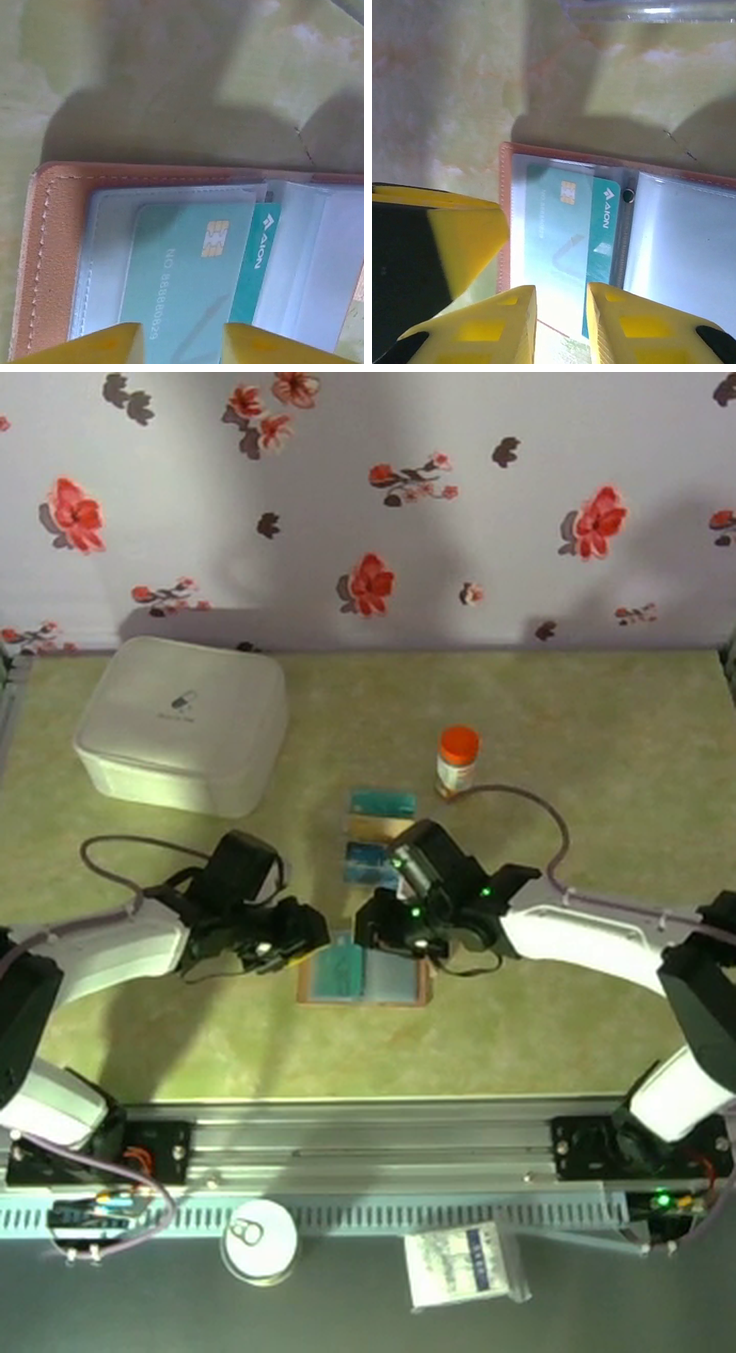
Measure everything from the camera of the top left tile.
Measured from the fingertips, the darker teal card at (257, 262) is 2 inches away.
